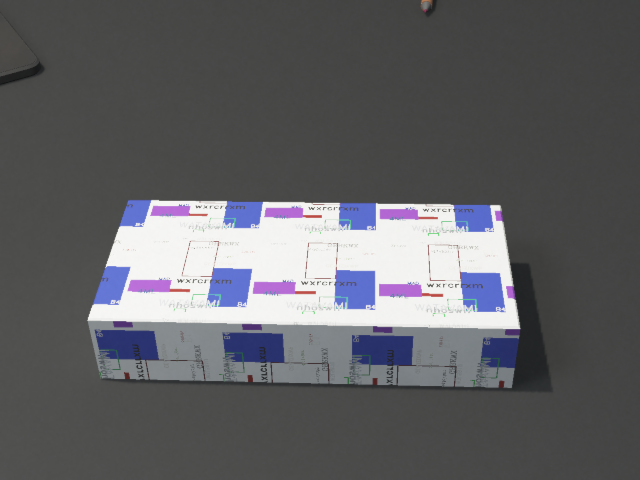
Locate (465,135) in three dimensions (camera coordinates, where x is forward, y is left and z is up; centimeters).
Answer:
(58.3, -8.6, 6.2)

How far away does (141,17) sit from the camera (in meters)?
0.715

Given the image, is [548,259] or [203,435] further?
[548,259]

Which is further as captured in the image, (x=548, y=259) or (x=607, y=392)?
(x=548, y=259)

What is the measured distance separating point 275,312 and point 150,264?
6.5cm

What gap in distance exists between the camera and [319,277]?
42.9 cm

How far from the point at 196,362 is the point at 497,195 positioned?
0.660 ft

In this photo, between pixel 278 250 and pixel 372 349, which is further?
pixel 278 250

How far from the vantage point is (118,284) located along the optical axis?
1.403 feet

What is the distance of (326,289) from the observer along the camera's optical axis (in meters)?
0.422

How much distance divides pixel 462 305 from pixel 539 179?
0.159 m

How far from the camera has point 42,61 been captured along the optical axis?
2.181 ft

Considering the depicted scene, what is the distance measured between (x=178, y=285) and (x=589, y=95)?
317mm

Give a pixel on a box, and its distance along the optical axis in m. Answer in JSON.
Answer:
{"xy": [308, 294], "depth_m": 0.420}

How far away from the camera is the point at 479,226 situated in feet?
1.492

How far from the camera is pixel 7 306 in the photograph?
472mm

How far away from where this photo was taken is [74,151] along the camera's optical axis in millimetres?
577

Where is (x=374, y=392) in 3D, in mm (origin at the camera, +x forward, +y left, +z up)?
(424, -23, -65)
